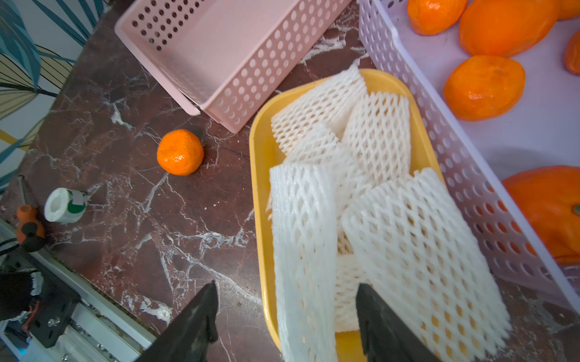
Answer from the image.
How far must I translate sideways so my jaws align with the yellow tray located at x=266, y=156? left by 2.3 cm
Looking at the image, how far left or right of the fingertips is the bare orange located at x=502, y=26? right by 21.0 cm
how far ahead of the gripper tips is the yellow tray along its axis 15.9 cm
Estimate the left/right move needed to align the gripper with the pink basket located at x=218, y=50. left by 12.1 cm
